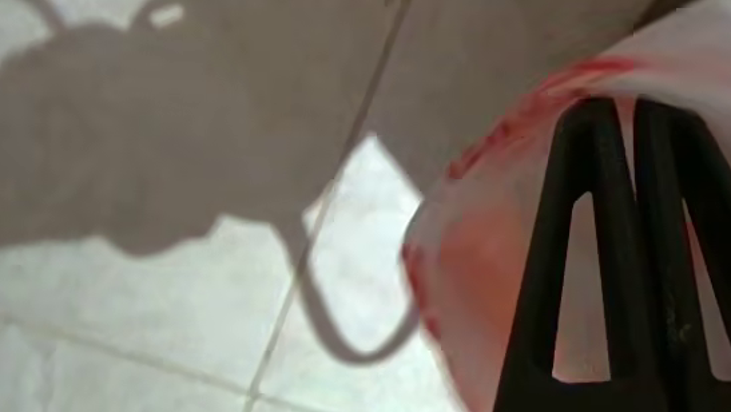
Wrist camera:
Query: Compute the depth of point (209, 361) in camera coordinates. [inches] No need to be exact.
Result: Roughly 17 in.
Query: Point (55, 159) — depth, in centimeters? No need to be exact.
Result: Roughly 41 cm.
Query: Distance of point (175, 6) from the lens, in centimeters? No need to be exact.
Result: Roughly 39 cm.
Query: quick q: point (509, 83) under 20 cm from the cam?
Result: No.
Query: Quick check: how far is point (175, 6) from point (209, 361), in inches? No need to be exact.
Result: Roughly 6 in.
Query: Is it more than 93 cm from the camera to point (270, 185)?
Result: No.
